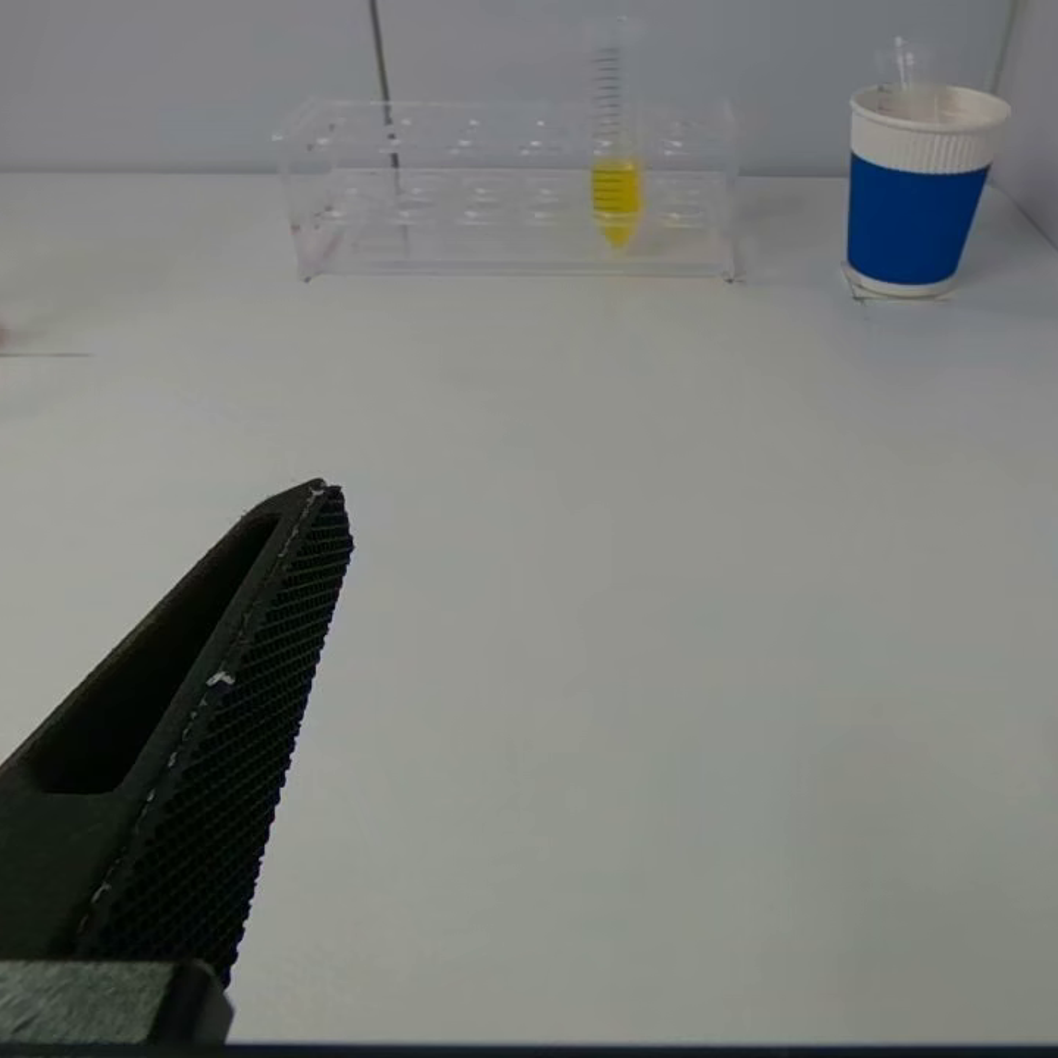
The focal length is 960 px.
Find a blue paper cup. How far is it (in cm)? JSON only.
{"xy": [926, 127], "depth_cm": 44.1}
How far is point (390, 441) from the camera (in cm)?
39.1
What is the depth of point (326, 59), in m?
0.62
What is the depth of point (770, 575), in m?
0.33
